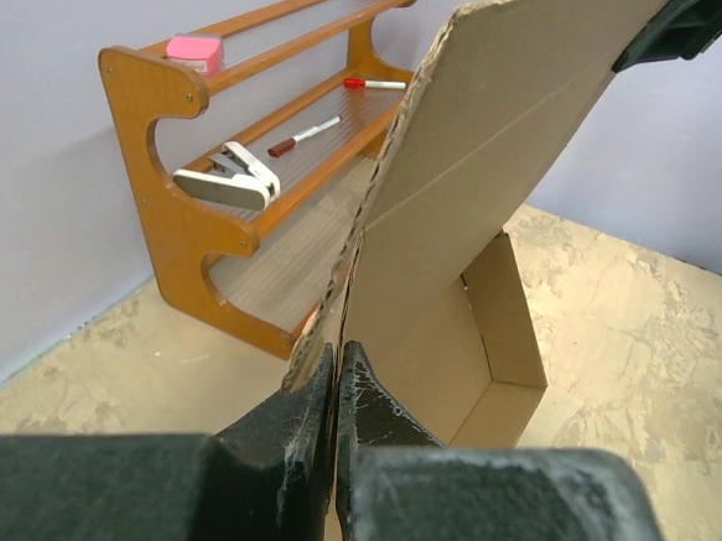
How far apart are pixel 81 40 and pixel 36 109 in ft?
0.258

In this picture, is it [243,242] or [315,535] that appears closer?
[315,535]

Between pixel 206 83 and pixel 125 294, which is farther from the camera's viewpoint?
pixel 125 294

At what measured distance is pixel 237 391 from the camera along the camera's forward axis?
520mm

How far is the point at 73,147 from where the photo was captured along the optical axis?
1.607ft

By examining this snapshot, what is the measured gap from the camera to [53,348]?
540 mm

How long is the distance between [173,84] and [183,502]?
41.7 cm

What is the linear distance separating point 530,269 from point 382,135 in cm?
35.6

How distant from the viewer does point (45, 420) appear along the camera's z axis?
18.76 inches

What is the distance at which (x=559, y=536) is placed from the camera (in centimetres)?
2.9

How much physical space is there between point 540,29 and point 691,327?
674 millimetres

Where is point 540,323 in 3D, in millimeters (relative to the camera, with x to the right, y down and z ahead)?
(239, 71, 636)

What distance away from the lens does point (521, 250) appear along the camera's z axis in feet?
2.465

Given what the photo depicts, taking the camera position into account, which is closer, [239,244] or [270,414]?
[270,414]

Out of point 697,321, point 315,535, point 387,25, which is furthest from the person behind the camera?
point 387,25

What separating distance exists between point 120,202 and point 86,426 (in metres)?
0.251

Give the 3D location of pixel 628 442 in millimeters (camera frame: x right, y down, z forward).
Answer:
(291, 187, 515)

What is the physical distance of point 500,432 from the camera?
45.2 cm

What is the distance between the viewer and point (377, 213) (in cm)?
12.9

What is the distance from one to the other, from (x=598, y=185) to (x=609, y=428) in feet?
1.480

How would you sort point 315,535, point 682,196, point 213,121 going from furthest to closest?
point 682,196 → point 213,121 → point 315,535

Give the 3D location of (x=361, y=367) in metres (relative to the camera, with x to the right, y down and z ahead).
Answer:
(0.000, 0.024, 0.120)

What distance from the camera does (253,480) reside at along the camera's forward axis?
42 mm
